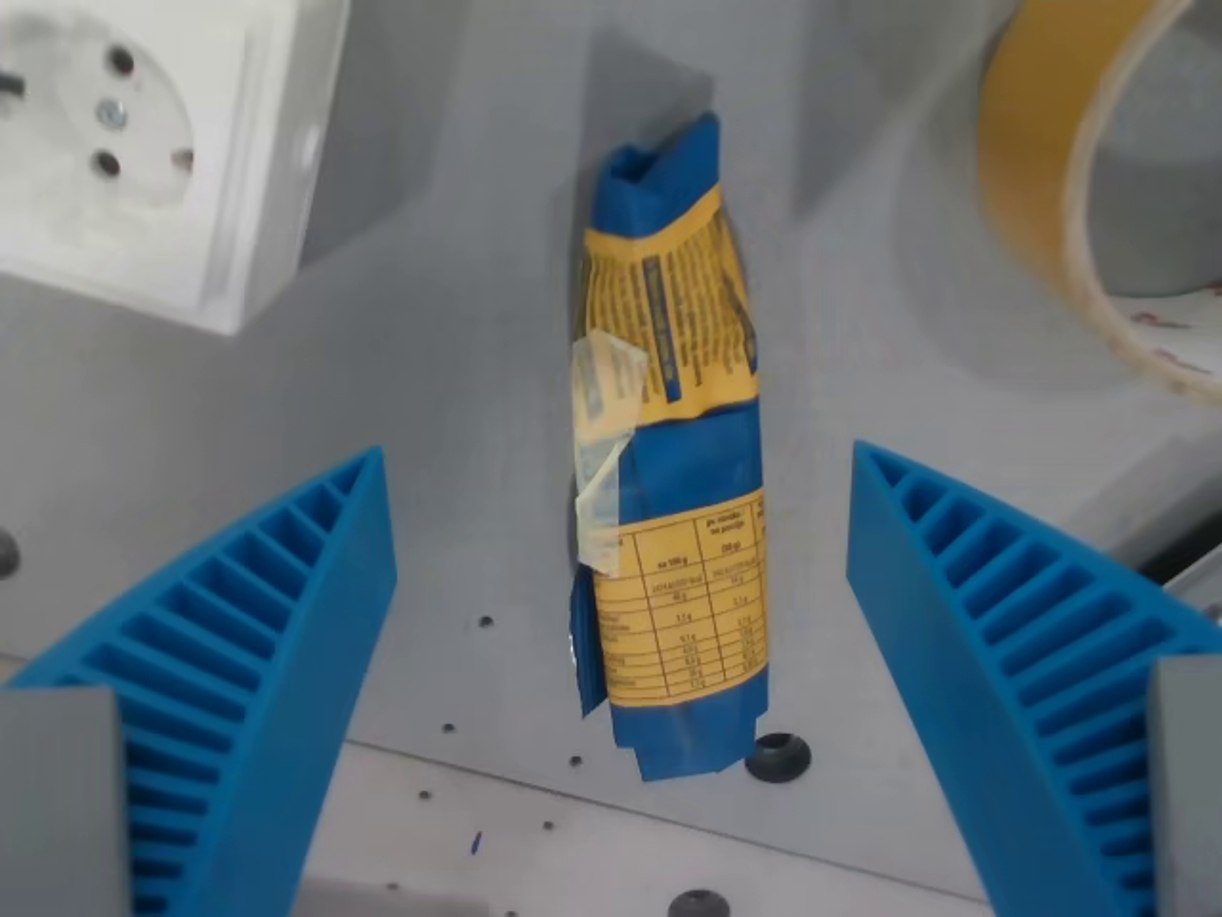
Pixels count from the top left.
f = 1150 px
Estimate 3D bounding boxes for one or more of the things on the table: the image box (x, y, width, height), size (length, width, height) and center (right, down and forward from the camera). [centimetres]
- blue and yellow wrapper: [571, 115, 197, 664]; [15.0, 4.4, 3.6]; [1.4, 0.5, 25.7] cm

